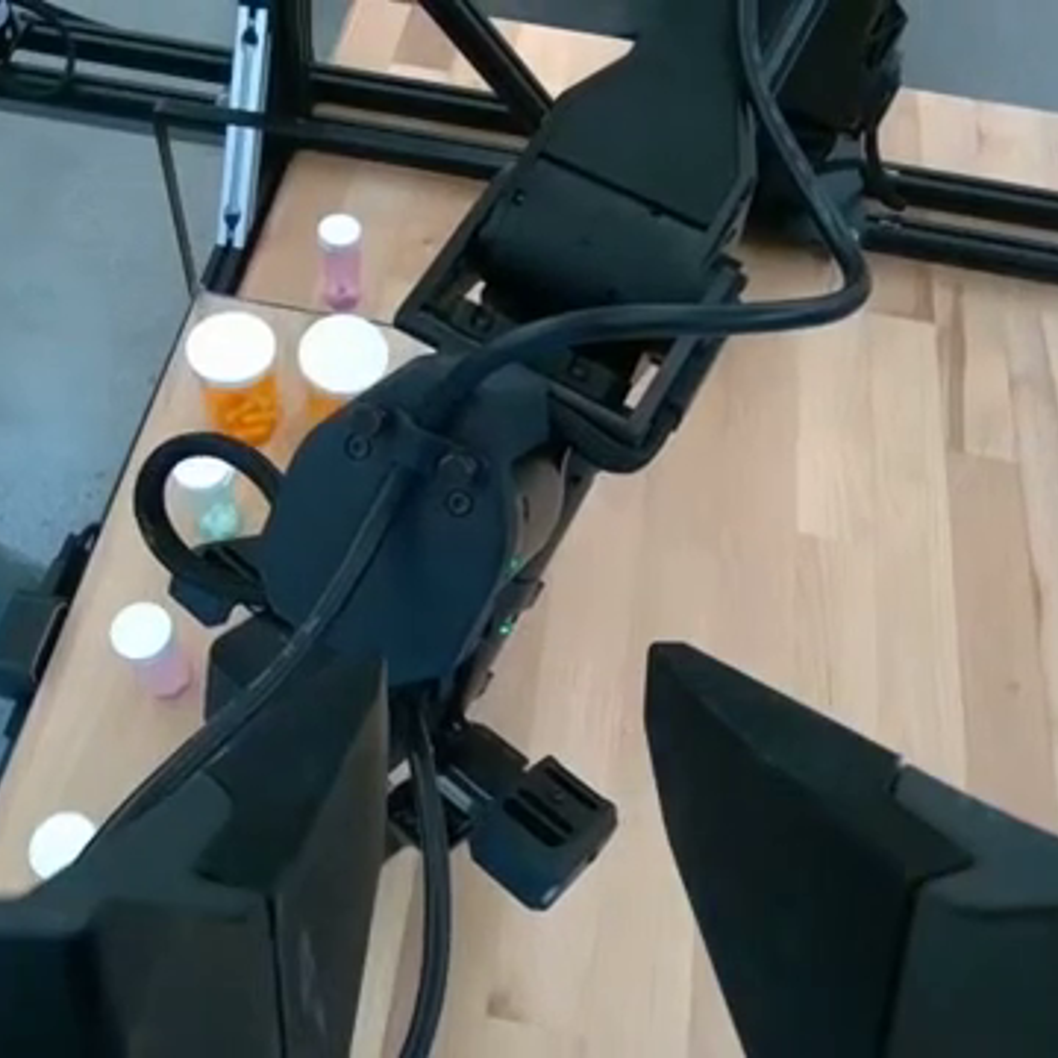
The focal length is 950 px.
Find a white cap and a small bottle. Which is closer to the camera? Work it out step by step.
White cap: pixel (230, 339), depth ≈ 48.8 cm
Small bottle: pixel (145, 642), depth ≈ 41.4 cm
Compare the depths: 41.4 < 48.8
Closer: small bottle
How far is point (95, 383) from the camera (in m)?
1.606
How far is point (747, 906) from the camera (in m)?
0.081
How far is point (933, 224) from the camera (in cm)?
68.7
